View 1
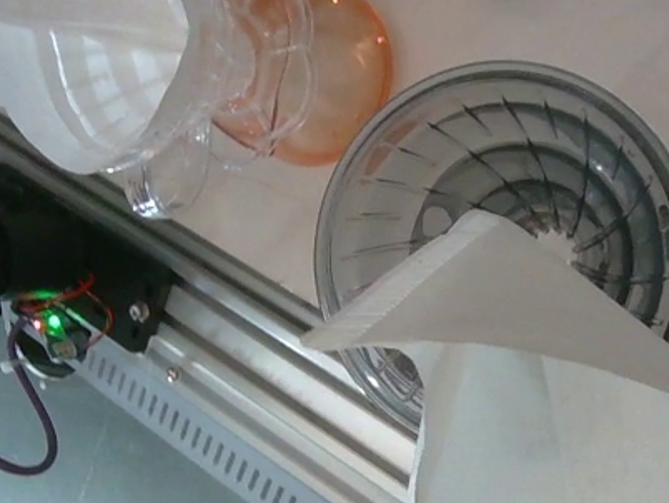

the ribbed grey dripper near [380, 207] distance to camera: 195 millimeters
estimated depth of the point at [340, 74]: 397 millimeters
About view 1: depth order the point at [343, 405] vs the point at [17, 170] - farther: the point at [17, 170]
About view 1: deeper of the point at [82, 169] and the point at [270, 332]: the point at [270, 332]
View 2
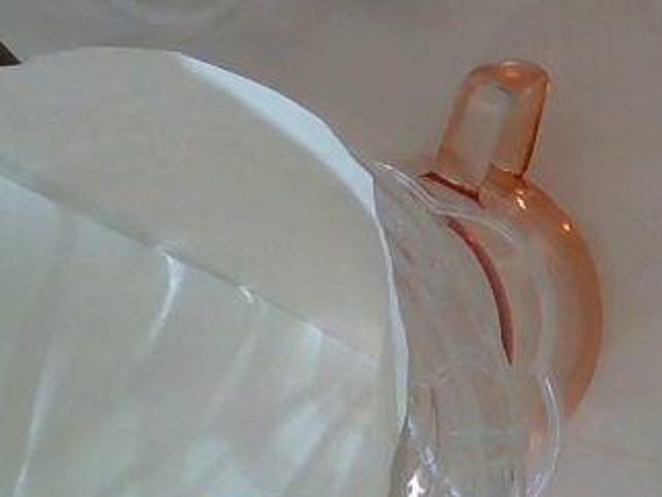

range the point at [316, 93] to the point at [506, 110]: 108 millimeters
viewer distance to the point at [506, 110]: 198 millimeters
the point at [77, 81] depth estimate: 109 millimeters
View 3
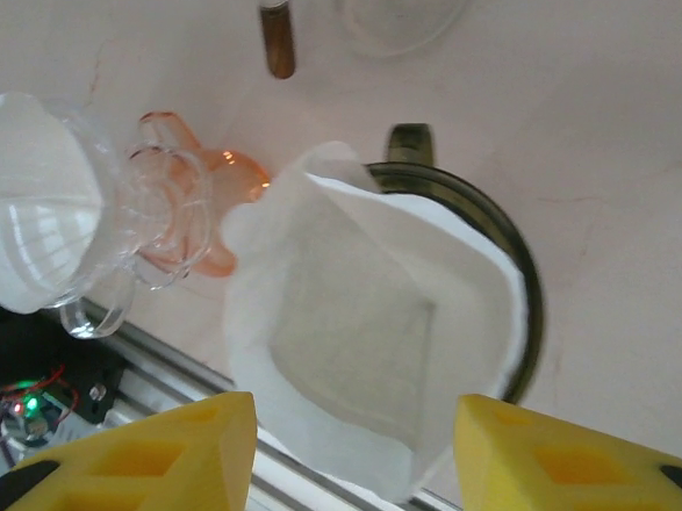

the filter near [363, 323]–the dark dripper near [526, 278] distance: 75 millimeters
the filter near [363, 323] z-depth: 195 millimeters
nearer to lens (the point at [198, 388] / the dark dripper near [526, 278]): the dark dripper near [526, 278]
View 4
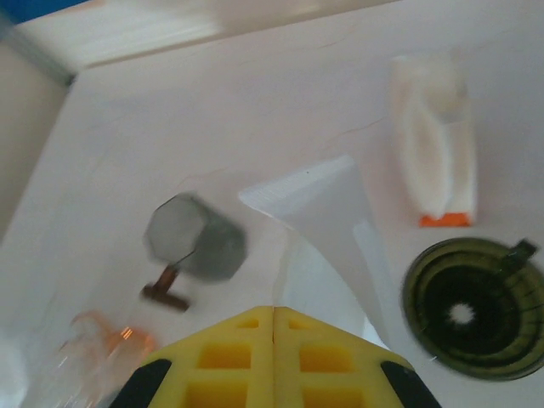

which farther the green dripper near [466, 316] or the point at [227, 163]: the point at [227, 163]
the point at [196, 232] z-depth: 358 millimeters
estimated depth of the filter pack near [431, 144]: 302 millimeters
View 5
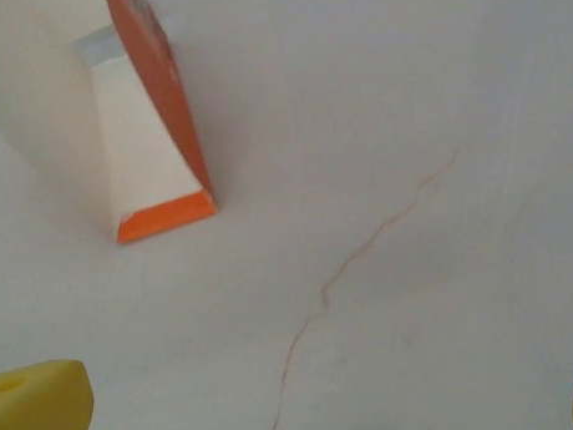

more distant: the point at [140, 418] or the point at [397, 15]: the point at [397, 15]
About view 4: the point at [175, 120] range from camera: 591 millimeters
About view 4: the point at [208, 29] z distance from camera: 635 millimeters
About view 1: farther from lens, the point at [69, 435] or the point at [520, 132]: the point at [69, 435]
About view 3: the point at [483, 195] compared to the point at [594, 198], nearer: the point at [483, 195]
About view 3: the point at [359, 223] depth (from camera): 172 millimeters
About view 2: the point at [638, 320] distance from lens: 249 millimeters
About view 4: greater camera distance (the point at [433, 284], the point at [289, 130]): the point at [289, 130]
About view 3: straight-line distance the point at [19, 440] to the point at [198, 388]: 211 millimeters
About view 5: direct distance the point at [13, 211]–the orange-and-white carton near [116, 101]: 82 millimeters
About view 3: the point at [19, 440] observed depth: 449 millimeters
